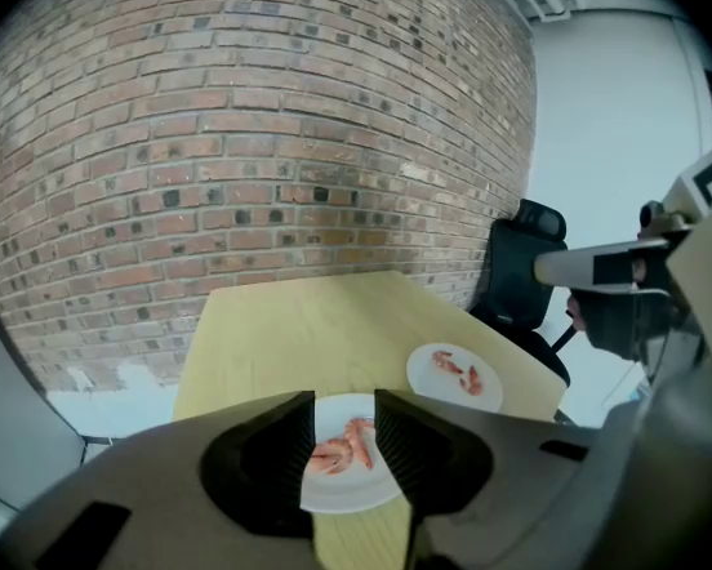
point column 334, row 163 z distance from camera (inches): 19.0
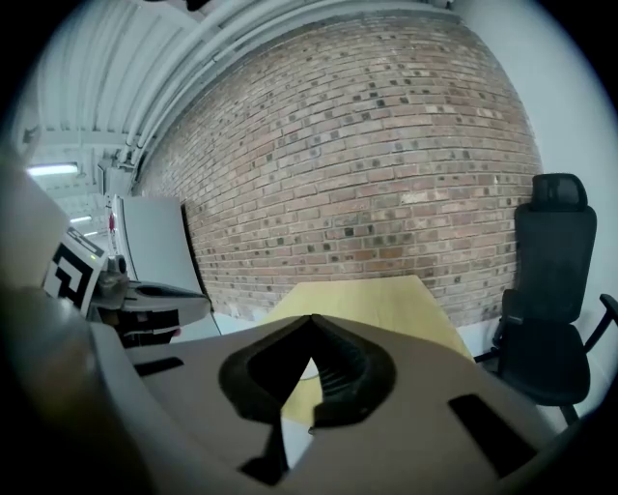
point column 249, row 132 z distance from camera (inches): 29.2
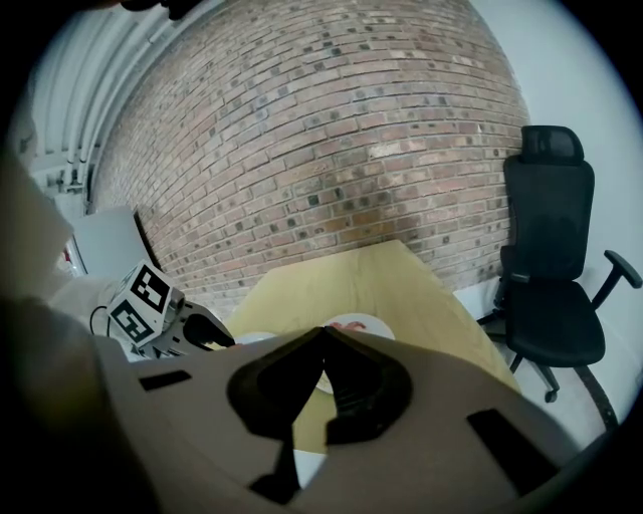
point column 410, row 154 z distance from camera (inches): 18.5
